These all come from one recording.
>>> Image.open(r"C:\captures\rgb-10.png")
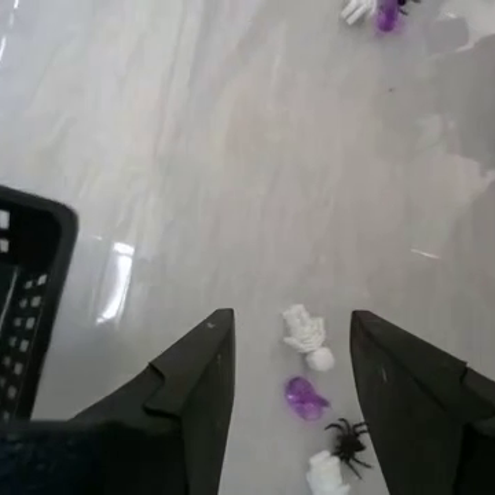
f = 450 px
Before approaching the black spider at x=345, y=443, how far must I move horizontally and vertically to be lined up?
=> right 1.4 inches, down 4.4 inches
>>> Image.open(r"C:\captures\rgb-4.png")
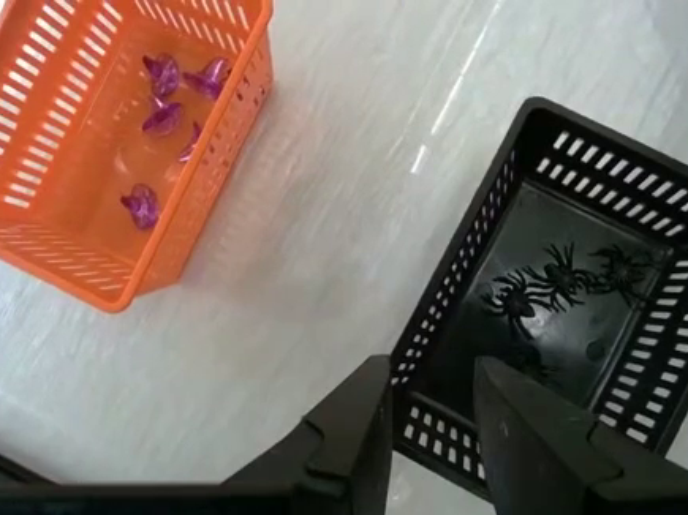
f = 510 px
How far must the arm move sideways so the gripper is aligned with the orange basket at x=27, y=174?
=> left 7.7 inches
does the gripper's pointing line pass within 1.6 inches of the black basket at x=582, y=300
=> no
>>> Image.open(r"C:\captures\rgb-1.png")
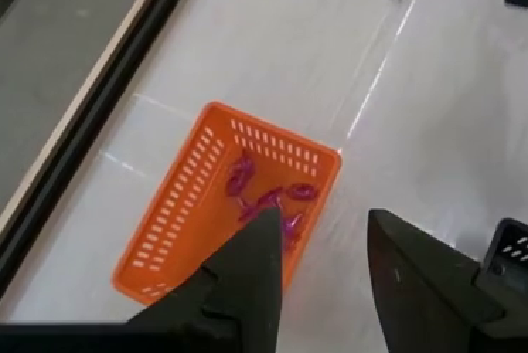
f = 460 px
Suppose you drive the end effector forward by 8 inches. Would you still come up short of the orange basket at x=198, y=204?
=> yes
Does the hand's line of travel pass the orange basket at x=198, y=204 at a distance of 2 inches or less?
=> no
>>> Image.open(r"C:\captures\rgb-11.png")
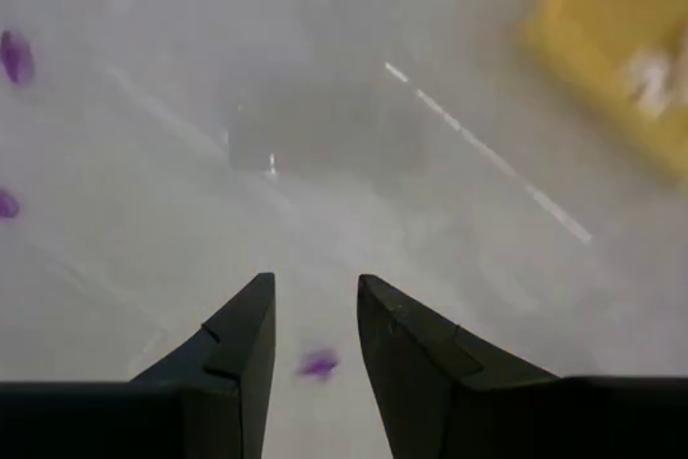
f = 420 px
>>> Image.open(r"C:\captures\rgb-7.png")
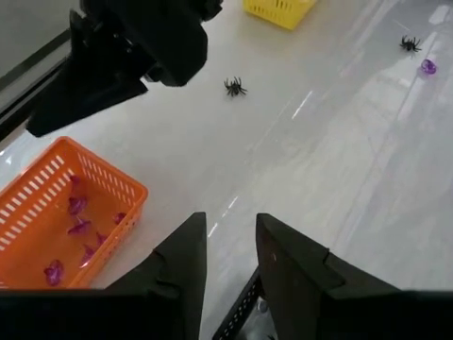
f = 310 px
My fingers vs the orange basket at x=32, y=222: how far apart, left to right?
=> left 7.4 inches
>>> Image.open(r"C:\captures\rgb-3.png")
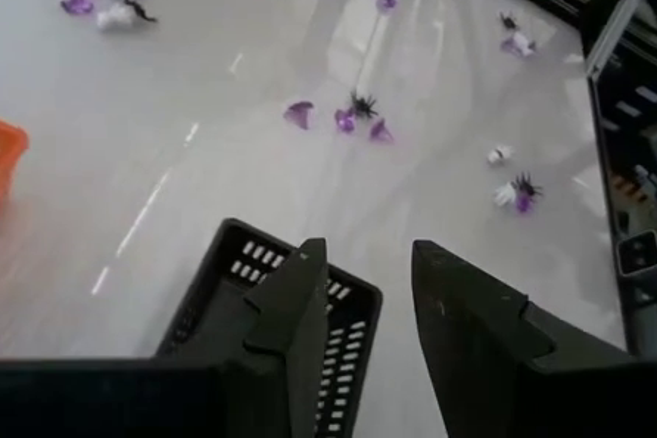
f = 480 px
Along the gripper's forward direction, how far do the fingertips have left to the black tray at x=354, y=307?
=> 6.7 inches
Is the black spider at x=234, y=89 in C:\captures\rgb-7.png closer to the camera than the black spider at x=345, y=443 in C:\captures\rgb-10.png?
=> no
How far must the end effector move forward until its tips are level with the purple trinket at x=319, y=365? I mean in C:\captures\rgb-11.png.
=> 4.3 inches
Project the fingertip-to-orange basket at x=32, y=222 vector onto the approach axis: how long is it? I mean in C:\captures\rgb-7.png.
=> 7.1 inches
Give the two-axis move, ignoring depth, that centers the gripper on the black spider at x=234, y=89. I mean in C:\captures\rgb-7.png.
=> right 1.1 inches, up 0.8 inches
